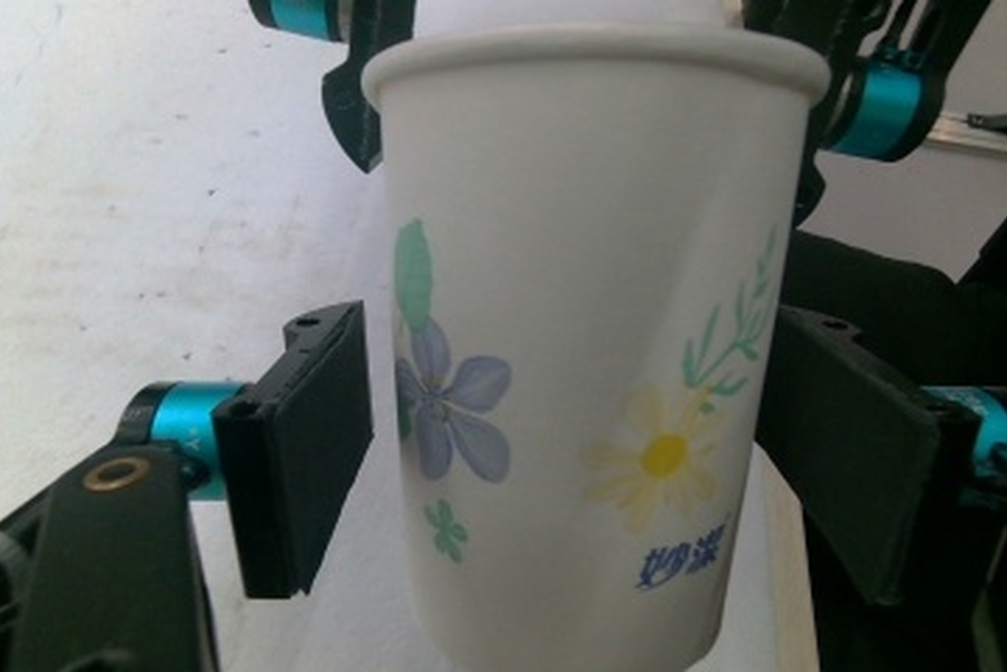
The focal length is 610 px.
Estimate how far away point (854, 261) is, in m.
0.350
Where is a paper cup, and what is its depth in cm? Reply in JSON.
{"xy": [574, 348], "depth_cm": 6.8}
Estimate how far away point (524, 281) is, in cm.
6.9
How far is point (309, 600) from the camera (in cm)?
16.1
